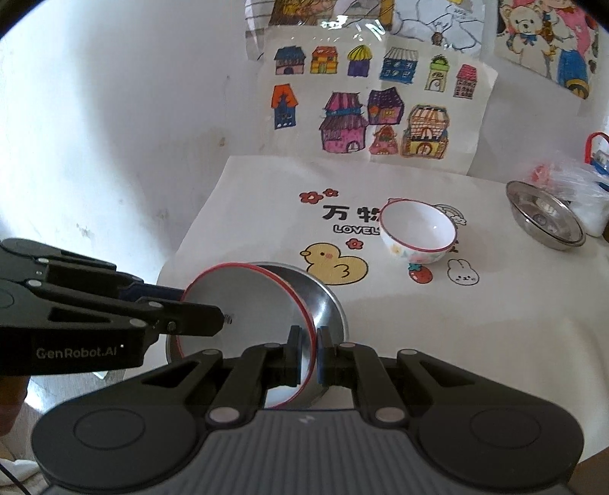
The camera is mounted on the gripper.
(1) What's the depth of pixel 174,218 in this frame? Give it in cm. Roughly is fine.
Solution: 61
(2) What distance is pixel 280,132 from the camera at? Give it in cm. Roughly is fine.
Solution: 45
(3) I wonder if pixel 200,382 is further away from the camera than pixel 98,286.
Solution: No.
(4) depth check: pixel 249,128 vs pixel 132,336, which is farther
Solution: pixel 249,128
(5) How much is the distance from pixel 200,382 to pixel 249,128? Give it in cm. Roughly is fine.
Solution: 47
